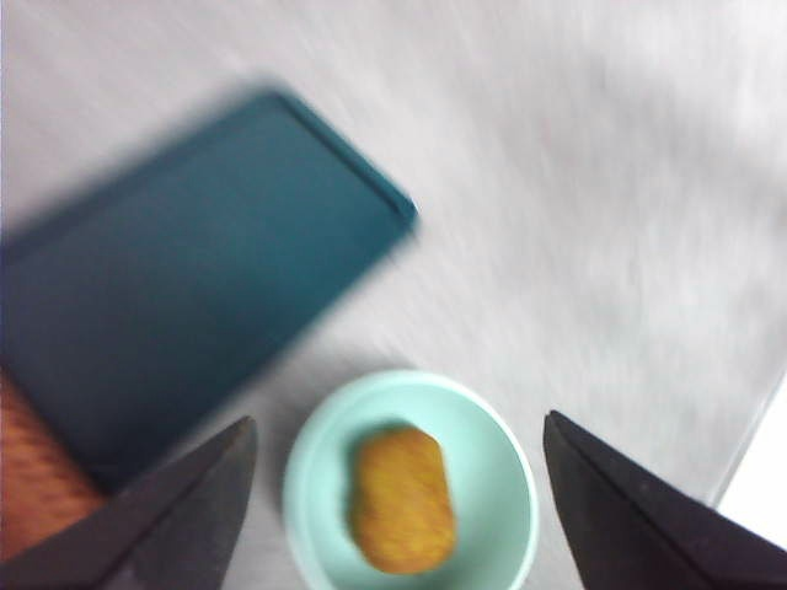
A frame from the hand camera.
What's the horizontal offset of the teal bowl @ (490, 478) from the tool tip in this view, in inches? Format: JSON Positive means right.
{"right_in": 1.9}
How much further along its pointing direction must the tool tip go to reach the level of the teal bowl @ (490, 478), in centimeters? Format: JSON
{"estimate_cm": 15.4}
